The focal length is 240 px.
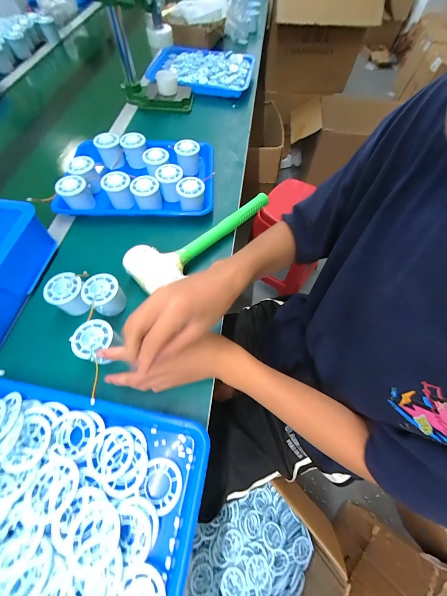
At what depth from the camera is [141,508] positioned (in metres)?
0.28

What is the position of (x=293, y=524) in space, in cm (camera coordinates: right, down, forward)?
(20.0, 64.8, 67.2)

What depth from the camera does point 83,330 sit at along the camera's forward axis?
343 mm

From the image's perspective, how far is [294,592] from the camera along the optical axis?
0.59 m

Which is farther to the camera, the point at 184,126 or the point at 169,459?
the point at 184,126

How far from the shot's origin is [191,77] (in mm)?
752

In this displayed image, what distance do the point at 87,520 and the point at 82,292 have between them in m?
0.29

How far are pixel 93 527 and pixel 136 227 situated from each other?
0.48 m

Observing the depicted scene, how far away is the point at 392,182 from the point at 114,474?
46.1 centimetres

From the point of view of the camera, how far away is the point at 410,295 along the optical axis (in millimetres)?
228

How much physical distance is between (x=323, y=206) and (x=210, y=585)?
34.02 inches

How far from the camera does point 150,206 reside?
0.51 metres

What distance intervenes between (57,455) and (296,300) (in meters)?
0.49

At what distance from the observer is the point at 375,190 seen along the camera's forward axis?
0.26 meters

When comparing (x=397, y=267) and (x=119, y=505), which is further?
(x=119, y=505)

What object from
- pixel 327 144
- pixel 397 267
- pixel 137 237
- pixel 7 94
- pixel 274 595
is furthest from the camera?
pixel 327 144

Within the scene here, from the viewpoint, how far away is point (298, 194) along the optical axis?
40.54 inches

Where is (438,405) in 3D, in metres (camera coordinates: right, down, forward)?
(0.185, 0.092, 0.203)

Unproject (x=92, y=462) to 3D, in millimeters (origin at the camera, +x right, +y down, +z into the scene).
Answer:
(-165, 207, 296)

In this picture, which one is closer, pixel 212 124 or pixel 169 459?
pixel 169 459

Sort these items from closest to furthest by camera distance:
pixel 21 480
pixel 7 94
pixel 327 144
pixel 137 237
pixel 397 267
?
pixel 397 267 < pixel 21 480 < pixel 137 237 < pixel 7 94 < pixel 327 144

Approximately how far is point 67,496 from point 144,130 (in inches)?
33.60

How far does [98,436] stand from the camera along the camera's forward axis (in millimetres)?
312
